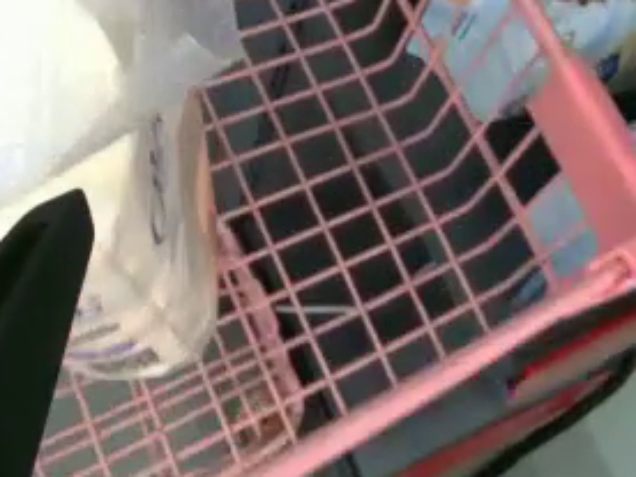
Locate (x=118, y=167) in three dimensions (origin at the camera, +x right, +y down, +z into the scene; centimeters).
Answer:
(-4.9, -1.7, 18.7)

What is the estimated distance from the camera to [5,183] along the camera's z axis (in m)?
0.175

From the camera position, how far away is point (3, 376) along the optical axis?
9.3 cm

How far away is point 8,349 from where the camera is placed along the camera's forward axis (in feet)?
0.311

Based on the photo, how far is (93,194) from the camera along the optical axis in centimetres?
18.3

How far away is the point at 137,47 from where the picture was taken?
198 millimetres

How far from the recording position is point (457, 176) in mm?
499

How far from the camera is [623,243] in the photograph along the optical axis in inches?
10.23

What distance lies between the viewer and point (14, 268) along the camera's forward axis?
106 millimetres

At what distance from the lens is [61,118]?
18.1 cm

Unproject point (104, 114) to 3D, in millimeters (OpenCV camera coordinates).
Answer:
(-52, -30, 186)

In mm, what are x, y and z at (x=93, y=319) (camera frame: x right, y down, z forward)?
(-63, 23, 214)
